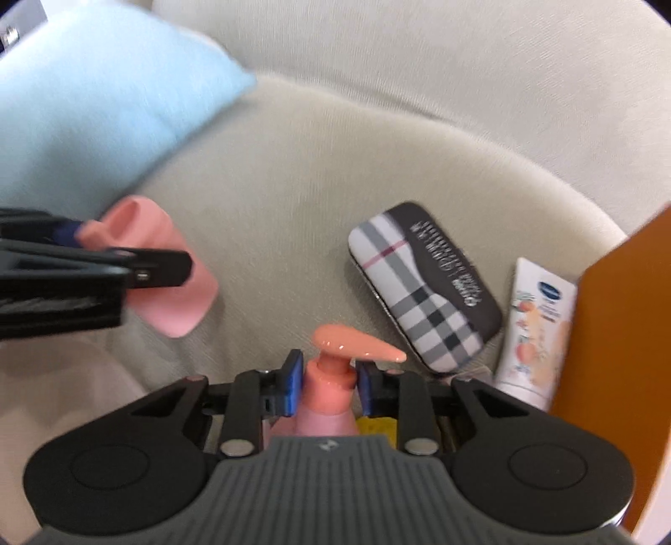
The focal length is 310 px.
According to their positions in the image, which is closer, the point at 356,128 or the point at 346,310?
the point at 346,310

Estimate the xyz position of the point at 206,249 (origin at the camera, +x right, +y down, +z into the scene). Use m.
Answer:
(-0.104, -0.027, 0.231)

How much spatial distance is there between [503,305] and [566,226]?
12.0 cm

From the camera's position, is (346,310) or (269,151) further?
(269,151)

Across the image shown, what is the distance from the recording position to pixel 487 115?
0.924 feet

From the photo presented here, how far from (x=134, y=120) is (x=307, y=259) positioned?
210 millimetres

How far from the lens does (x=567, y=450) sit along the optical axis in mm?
46

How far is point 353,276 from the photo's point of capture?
0.714ft

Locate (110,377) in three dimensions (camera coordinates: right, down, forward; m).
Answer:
(-0.177, 0.072, 0.189)

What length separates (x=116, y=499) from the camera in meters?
0.035

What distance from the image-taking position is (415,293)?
0.580 feet

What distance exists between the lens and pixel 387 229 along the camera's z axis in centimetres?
19.3

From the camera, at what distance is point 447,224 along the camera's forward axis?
0.233 metres

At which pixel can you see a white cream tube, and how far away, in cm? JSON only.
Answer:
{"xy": [533, 330], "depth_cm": 17.4}

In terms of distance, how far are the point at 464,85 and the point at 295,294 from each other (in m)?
0.285

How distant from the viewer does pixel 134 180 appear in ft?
0.828

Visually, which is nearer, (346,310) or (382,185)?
(346,310)

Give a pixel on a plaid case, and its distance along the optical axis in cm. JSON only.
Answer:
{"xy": [424, 285], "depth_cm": 17.7}

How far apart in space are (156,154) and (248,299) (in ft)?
0.601

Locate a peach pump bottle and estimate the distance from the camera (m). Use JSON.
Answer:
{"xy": [331, 377], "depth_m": 0.117}
